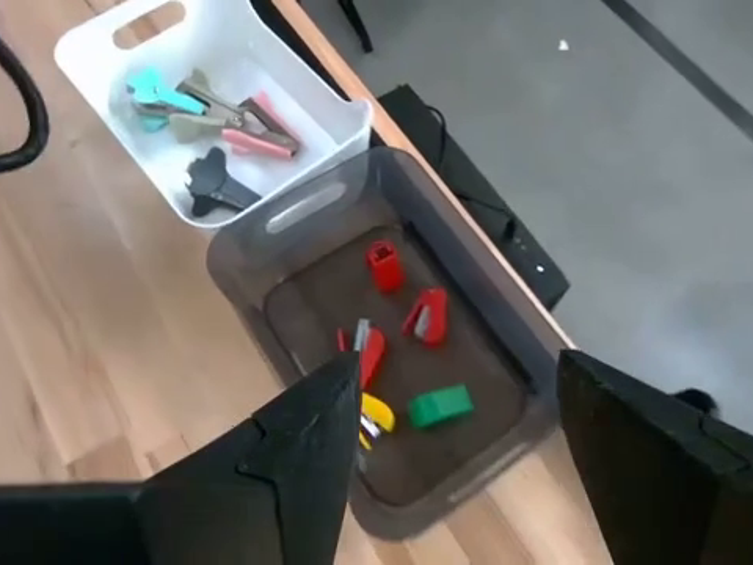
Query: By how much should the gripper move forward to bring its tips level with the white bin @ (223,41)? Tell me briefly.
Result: Approximately 13.9 inches.
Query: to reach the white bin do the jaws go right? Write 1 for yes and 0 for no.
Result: 0
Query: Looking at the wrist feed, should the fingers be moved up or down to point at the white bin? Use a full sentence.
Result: It has to go up to point at the white bin.
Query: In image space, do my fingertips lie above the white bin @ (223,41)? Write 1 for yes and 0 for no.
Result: 0.
